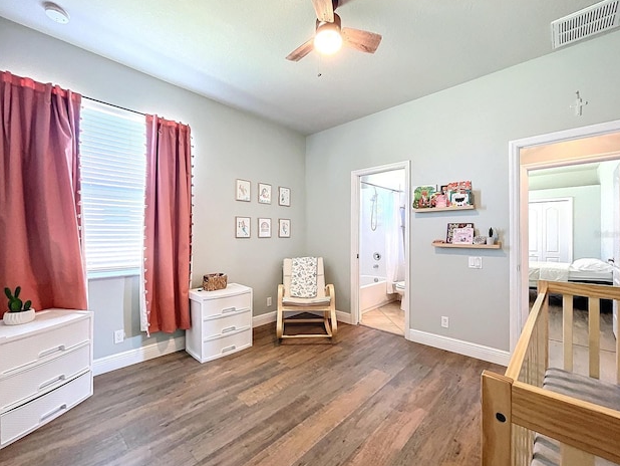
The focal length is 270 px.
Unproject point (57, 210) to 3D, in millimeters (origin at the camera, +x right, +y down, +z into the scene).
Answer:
(-1915, -170, 2033)

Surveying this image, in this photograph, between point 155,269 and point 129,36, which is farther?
point 155,269

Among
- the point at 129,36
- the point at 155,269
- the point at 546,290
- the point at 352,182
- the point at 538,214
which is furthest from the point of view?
the point at 538,214

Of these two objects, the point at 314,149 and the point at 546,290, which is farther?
the point at 314,149

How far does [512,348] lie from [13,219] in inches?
164

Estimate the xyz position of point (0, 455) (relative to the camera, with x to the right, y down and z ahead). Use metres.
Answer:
(-1.72, 1.23, 1.48)

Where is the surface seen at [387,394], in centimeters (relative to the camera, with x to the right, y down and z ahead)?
(60, 125, 206)

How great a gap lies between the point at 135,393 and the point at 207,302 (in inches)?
33.1

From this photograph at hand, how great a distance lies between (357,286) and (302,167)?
1993mm

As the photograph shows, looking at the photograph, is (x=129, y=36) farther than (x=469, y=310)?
No

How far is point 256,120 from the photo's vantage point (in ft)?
11.6

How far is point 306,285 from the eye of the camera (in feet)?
11.5

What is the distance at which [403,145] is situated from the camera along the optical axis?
124 inches

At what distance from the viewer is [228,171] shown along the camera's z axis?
3.24m

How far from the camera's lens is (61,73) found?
214 cm

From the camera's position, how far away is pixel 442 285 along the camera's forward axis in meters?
2.86

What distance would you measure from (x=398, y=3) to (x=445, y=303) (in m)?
2.65

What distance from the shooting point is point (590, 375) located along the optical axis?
59.8 inches

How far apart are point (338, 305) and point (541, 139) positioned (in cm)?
288

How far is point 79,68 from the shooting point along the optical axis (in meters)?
2.23

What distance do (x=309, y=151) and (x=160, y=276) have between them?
2.74 metres

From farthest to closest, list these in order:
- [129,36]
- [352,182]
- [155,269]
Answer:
1. [352,182]
2. [155,269]
3. [129,36]

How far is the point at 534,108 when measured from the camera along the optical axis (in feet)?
7.72
